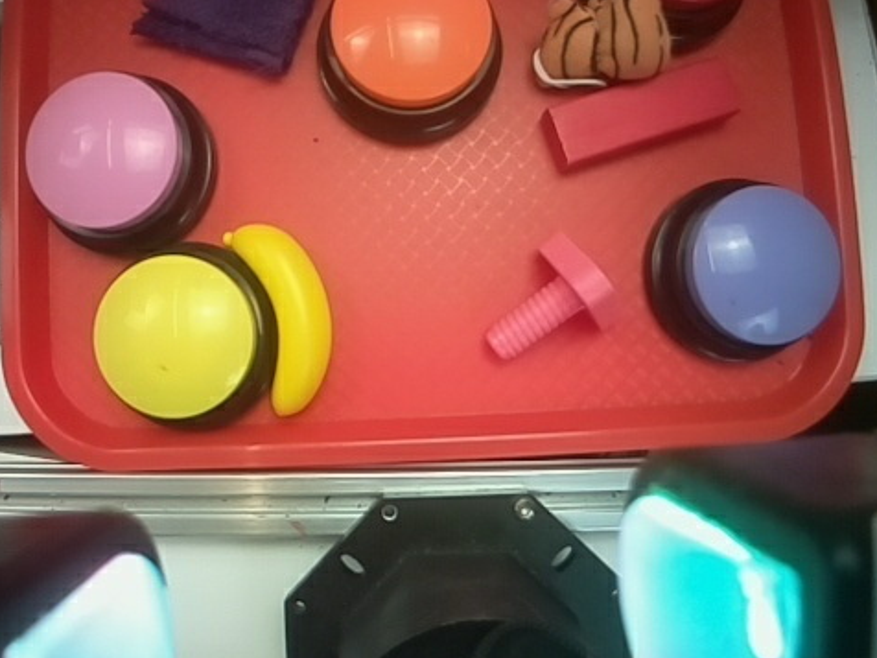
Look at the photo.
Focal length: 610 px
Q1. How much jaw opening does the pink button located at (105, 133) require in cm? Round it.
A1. 7 centimetres

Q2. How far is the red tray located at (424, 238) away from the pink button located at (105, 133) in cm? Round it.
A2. 15 centimetres

